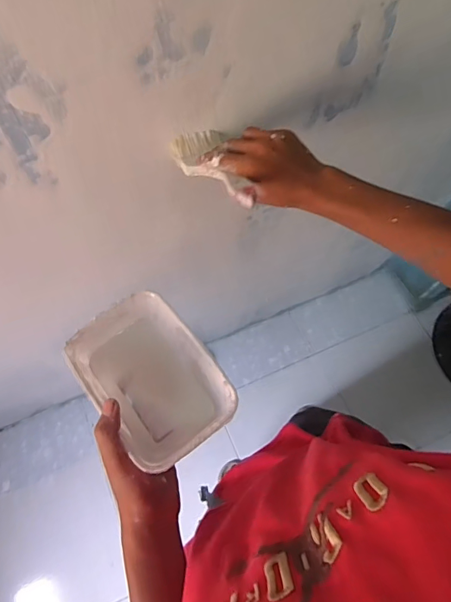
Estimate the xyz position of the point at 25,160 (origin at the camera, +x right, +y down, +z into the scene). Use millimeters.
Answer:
(-233, -164, 469)

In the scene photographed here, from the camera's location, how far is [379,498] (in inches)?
10.78

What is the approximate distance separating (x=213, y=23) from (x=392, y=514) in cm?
45.6

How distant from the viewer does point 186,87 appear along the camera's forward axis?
481 millimetres

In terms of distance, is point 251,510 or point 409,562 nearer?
point 409,562

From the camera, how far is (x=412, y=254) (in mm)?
440

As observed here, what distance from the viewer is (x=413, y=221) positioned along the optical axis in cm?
43.2

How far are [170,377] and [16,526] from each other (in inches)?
45.33

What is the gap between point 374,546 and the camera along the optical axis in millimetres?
249

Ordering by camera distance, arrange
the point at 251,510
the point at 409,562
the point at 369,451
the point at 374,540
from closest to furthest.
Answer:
the point at 409,562 < the point at 374,540 < the point at 369,451 < the point at 251,510

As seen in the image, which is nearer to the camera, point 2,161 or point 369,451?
point 369,451

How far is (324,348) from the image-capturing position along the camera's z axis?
60.56 inches

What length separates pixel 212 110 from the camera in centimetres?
52.6

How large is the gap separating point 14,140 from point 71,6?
159mm

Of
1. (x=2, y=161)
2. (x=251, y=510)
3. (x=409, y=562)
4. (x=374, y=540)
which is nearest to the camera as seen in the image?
(x=409, y=562)

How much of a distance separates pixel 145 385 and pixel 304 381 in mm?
1125

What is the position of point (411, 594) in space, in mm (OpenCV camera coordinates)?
(84, 133, 212)

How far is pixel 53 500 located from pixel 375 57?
143.3 centimetres

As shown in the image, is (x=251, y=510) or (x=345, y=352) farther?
(x=345, y=352)

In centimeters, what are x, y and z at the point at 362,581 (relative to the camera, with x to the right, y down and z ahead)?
(6.9, 14.4, 23.8)

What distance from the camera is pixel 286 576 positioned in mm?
282

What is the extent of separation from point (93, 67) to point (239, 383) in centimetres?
119.7

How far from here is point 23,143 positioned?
17.71 inches
